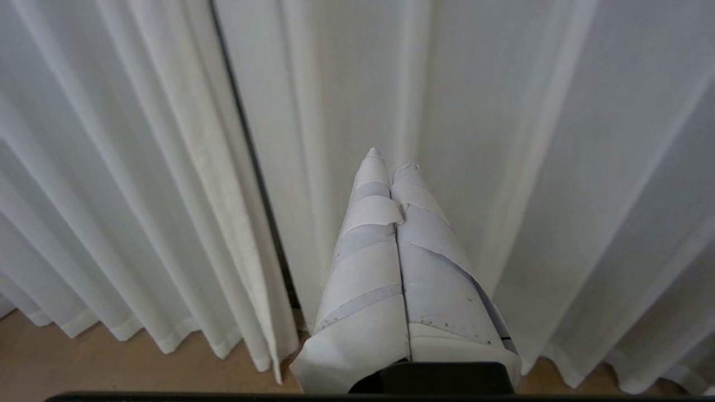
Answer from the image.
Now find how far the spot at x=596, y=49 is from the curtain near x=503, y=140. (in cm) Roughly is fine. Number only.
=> 20
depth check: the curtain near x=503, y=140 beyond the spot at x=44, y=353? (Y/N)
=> N
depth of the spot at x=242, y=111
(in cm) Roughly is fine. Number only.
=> 70
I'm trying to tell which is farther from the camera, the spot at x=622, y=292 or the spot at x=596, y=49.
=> spot at x=622, y=292
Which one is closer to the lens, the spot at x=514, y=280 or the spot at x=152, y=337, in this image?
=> spot at x=514, y=280
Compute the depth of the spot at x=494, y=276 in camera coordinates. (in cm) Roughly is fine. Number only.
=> 87
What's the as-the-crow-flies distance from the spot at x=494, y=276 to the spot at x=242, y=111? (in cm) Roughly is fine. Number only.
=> 68
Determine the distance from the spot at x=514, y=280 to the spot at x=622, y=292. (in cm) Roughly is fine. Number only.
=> 24
